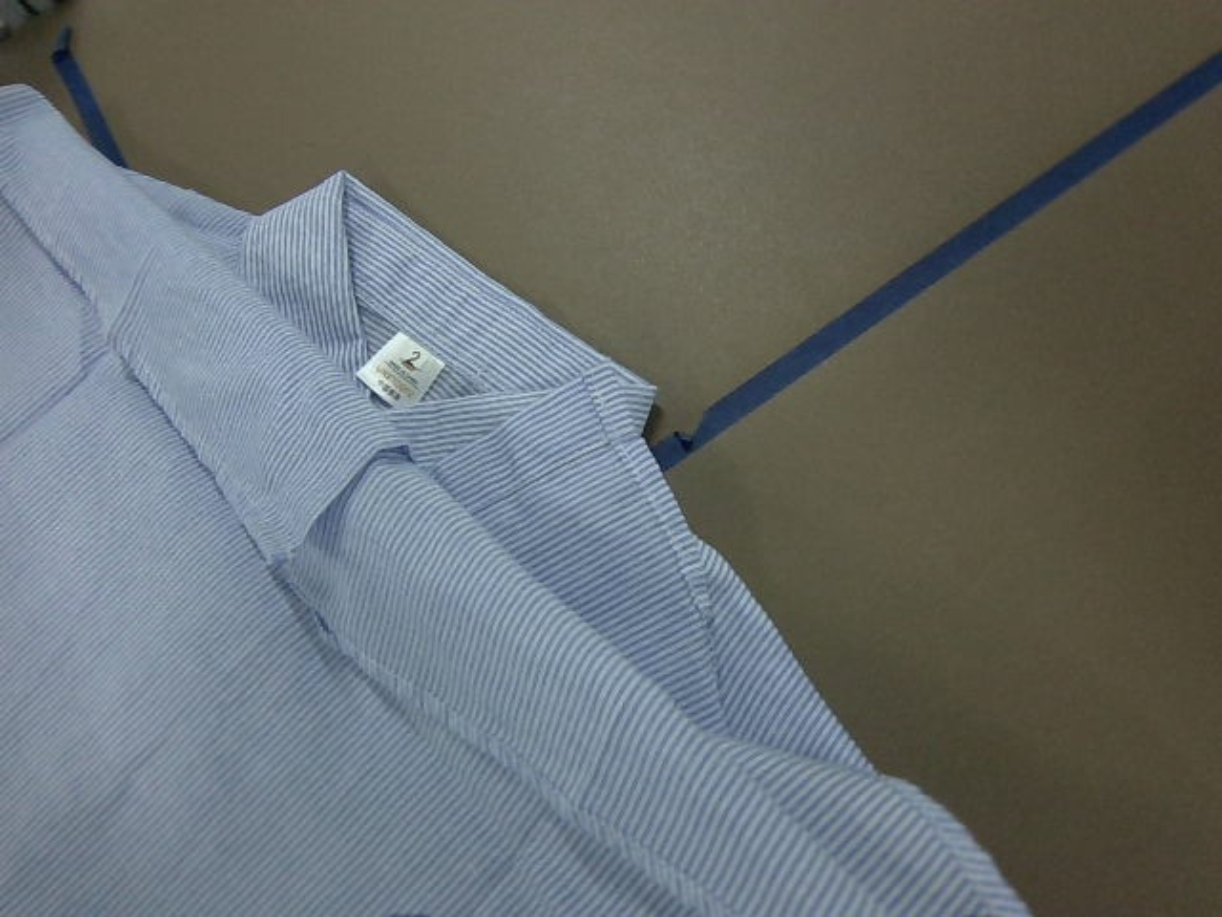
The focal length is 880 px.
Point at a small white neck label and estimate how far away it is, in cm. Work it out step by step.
Pixel: (401, 371)
Endpoints: (379, 397), (423, 347)
Apparent size = sqrt((423 - 379)**2 + (397 - 347)**2) = 67 px
Real size ~ 2.4 cm
Distance = focal length * real size / apparent size = 880 * 2.4 / 67 = 31.5 cm
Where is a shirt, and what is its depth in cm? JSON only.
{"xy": [346, 654], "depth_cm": 28.7}
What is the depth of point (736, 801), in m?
0.228
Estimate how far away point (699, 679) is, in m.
0.252
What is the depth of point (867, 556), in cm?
27.1
